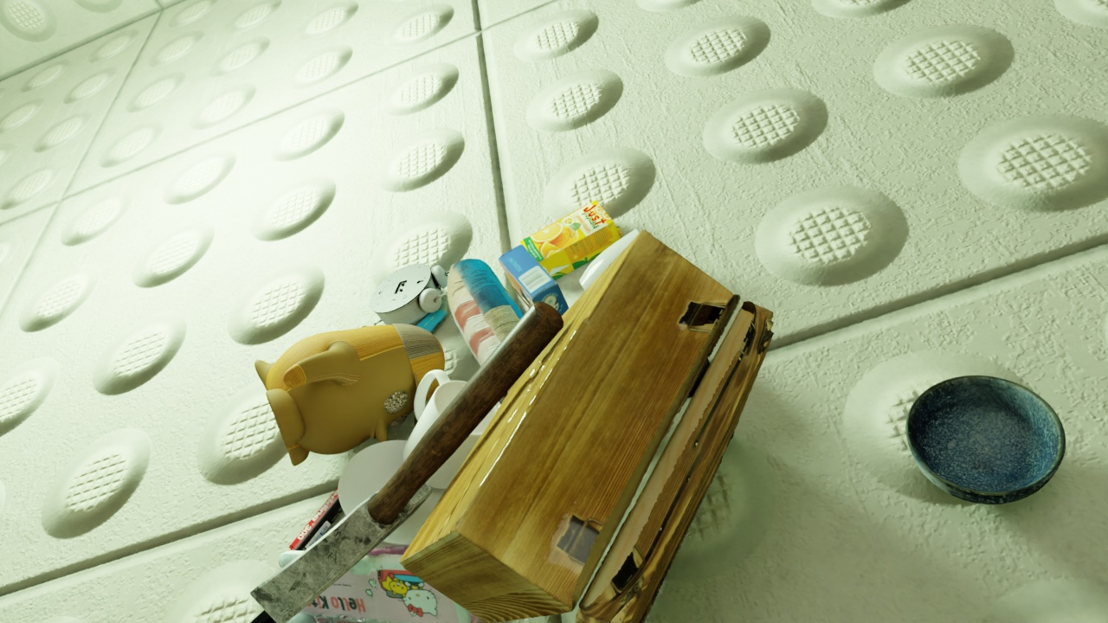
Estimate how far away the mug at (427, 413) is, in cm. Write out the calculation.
Edges: (456, 379), (403, 460)
Physical span ≈ 10.2 cm
Span in the image = √((456 - 403)² + (460 - 379)²) = 97 px
Focal length ≈ 790 px
Distance = focal length · physical span / span in the image = 790 · 10.2 / 97 = 83.1 cm
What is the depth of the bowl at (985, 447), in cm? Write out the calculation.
Edges: (906, 439), (1065, 439)
Physical span ≈ 13.3 cm
Span in the image = 1065 - 906 = 159 px
Distance = focal length · physical span / span in the image = 790 · 13.3 / 159 = 66.1 cm
